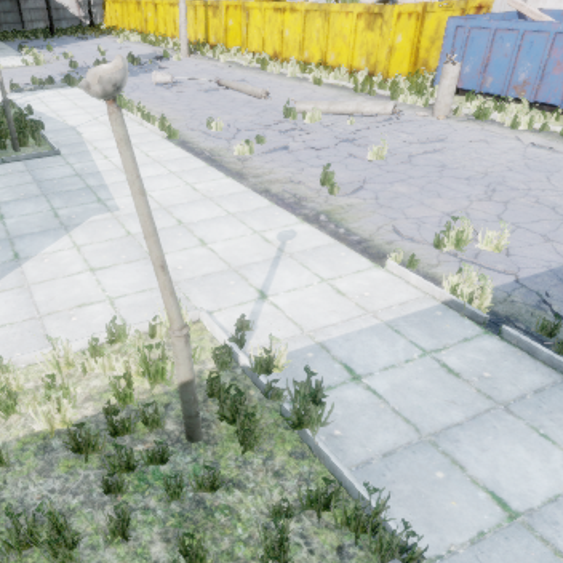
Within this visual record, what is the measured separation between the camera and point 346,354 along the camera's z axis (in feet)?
20.4

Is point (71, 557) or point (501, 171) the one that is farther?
point (501, 171)

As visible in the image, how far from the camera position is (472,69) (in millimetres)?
19362

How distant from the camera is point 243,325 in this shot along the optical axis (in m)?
6.48

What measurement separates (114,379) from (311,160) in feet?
29.3

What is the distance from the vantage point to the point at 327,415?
17.3 feet

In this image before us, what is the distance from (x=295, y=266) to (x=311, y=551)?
486 cm

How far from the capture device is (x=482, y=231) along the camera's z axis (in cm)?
944

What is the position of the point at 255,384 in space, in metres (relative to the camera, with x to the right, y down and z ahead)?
(-0.32, 1.15, 5.60)

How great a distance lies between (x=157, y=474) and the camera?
173 inches

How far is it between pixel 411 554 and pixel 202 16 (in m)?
35.9

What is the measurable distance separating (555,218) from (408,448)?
6832 millimetres

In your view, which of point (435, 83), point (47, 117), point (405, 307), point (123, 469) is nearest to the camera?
point (123, 469)

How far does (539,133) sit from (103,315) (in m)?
13.0

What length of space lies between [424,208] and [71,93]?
1698 centimetres

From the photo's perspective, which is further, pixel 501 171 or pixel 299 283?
pixel 501 171

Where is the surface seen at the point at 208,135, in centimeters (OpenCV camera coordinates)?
(-223, -416, 1522)

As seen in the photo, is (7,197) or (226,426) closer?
(226,426)

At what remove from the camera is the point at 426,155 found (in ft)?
44.4

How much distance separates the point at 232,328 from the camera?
6559 mm

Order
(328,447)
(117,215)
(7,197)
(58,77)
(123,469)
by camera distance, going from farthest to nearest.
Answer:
(58,77) → (7,197) → (117,215) → (328,447) → (123,469)

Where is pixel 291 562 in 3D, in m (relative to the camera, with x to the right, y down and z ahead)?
(0.07, 2.07, 3.62)

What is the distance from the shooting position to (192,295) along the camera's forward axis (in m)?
7.25
